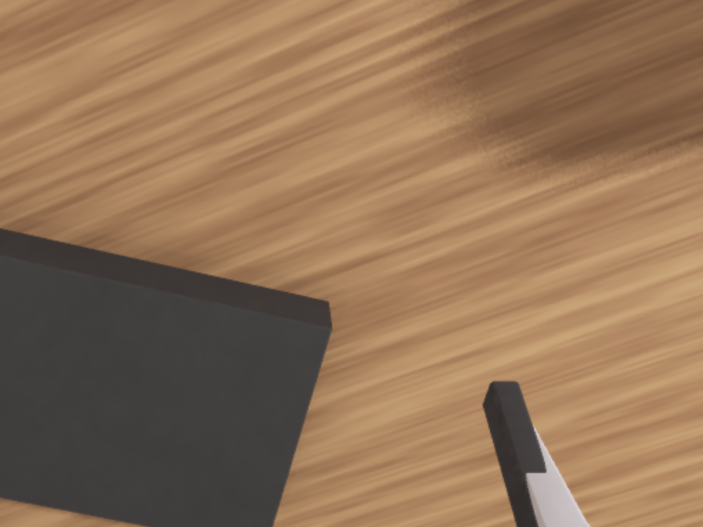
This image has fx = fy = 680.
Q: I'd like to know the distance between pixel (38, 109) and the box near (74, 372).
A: It's about 9.0cm.
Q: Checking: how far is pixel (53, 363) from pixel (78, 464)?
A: It comes to 4.2cm.
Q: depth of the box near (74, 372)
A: The camera is 22.9cm from the box near (74, 372).
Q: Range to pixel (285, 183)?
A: I'd say 23.3cm.
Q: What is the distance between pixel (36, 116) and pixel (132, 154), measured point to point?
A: 3.3cm or so.
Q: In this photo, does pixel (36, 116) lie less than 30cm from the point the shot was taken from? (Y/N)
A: Y
